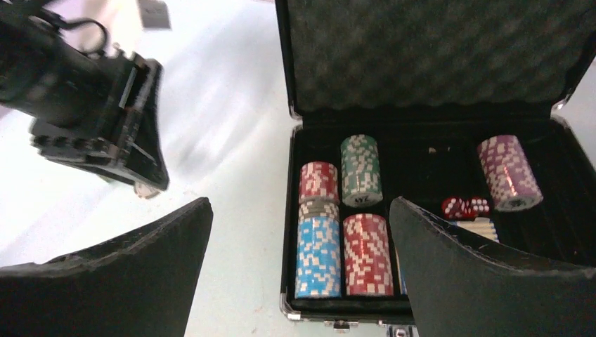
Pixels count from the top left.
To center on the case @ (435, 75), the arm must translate right.
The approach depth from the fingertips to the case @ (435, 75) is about 7.8 in.
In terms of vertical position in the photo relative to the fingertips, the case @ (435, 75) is further up.
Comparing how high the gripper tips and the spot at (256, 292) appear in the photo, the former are higher.
